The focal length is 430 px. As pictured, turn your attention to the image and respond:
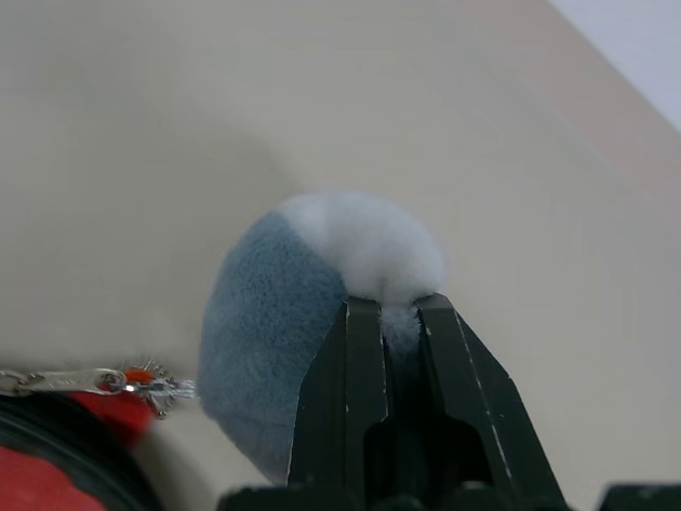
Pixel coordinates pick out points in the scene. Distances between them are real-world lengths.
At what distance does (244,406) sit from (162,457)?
2.89 inches

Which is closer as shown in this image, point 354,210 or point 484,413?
point 484,413

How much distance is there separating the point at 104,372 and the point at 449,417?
129 mm

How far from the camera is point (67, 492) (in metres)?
0.131

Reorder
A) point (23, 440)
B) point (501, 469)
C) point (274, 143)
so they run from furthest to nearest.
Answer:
point (274, 143), point (23, 440), point (501, 469)

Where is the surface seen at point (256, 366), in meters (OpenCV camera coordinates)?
(-0.019, 0.026, 0.098)

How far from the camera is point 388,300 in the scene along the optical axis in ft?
0.286

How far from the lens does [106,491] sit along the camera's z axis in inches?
5.28

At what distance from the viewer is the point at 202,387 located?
0.107m

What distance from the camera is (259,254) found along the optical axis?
10.3 centimetres

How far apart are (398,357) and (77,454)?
0.387 feet

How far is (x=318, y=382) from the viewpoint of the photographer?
0.221 ft

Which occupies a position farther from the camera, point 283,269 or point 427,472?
point 283,269

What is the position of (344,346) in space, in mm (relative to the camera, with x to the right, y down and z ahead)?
(1, 15, 73)

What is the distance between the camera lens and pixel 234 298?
103mm

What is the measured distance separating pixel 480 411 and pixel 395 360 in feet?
0.063

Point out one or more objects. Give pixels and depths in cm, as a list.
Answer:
- grey-blue pom-pom (286, 322): 9.6 cm

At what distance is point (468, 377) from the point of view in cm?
6.8
